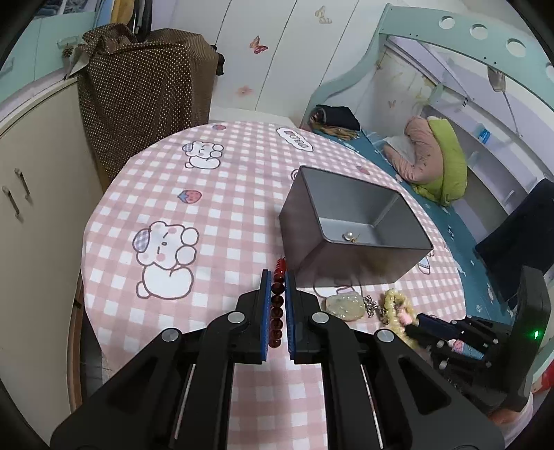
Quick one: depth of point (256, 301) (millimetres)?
90 mm.

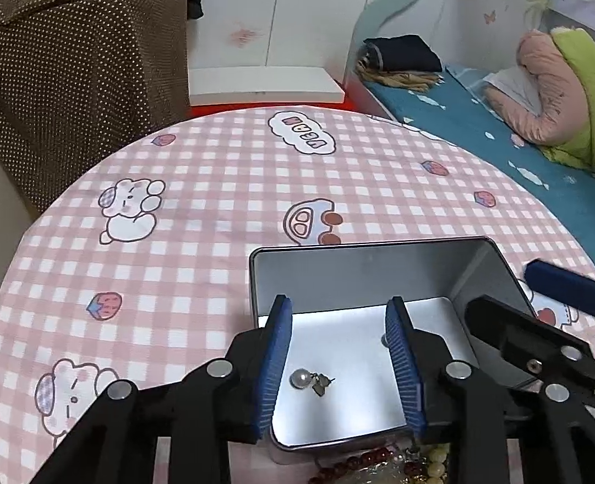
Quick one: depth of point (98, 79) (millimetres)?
544 mm.

